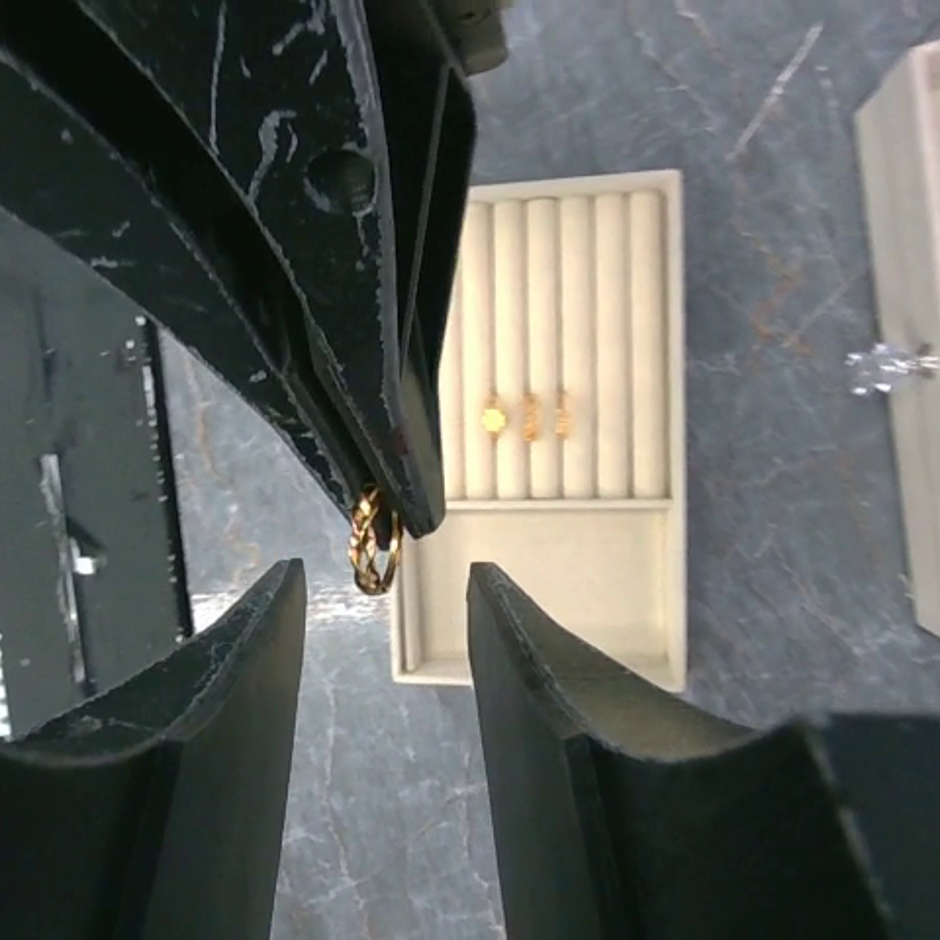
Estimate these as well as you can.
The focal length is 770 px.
Operator: Which side border of the image, left or right, has less space between it and the crystal knob?
Robot: right
Operator: If you cut the picture in two and binned the half without the crystal knob, which half, right or left, did you bin?
Robot: left
